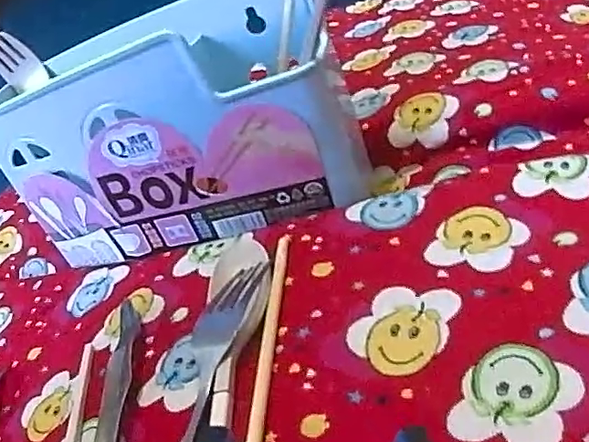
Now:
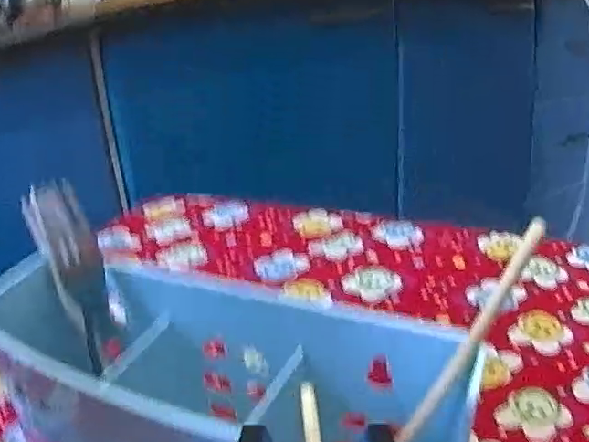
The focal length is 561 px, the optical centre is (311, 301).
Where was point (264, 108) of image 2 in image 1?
hidden
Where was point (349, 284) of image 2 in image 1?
hidden
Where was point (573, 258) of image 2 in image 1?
out of view
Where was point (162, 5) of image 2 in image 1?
out of view
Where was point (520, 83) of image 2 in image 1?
out of view
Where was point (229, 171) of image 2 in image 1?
hidden
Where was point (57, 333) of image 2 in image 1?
hidden
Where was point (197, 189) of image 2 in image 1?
hidden
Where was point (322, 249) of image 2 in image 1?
hidden
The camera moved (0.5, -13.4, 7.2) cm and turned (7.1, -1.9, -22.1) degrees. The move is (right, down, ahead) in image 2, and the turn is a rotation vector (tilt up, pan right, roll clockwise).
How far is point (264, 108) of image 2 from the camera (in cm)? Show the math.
Match in image 1: hidden, so can't triangulate
Depth by eye ≈ 76.0 cm
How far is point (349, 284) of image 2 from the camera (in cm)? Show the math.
Match in image 1: hidden, so can't triangulate
Depth by eye ≈ 39.6 cm
